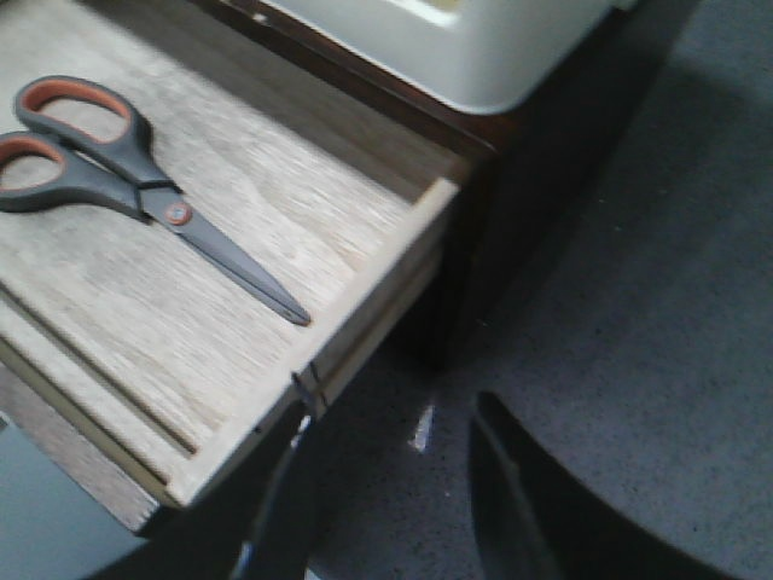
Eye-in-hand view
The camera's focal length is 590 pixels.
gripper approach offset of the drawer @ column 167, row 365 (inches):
5
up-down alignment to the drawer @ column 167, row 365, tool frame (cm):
5 down
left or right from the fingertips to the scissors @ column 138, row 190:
left
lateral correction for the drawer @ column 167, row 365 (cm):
9 left
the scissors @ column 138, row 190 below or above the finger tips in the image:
above
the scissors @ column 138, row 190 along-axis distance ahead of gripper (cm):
17
